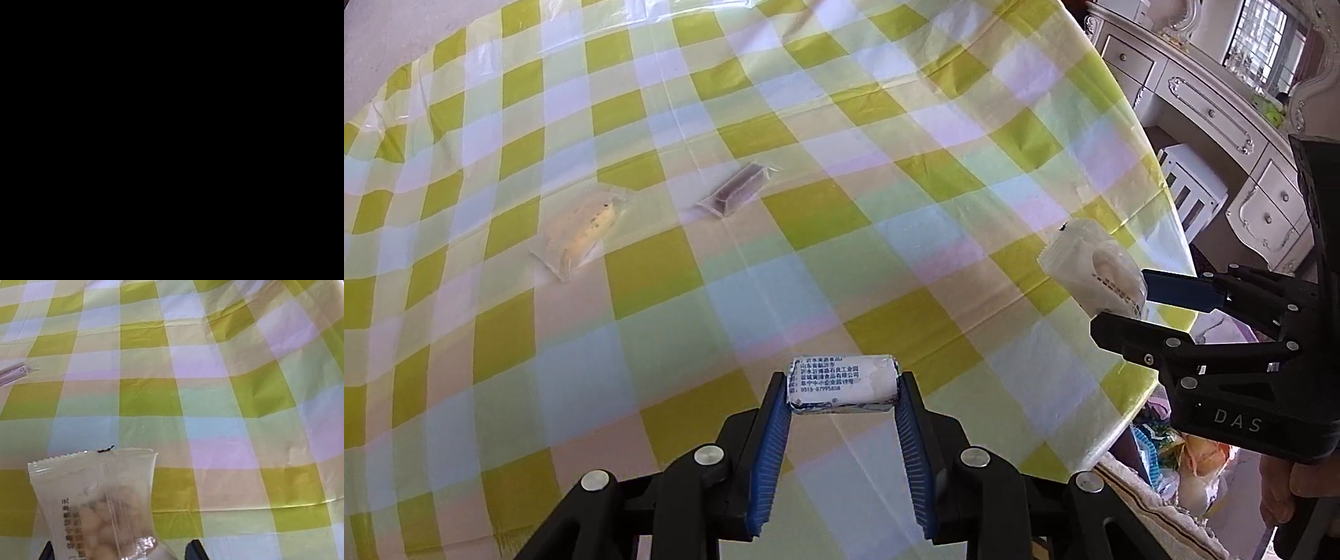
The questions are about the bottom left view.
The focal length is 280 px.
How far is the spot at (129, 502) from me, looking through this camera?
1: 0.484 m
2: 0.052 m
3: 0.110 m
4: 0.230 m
3

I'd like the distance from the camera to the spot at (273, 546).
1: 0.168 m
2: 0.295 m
1

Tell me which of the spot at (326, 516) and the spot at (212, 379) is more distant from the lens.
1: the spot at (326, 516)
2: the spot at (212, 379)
2

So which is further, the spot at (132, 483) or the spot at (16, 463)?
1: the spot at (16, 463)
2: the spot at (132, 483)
1

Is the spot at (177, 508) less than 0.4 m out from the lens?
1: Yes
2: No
1

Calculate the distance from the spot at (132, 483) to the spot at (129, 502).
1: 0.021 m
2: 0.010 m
2

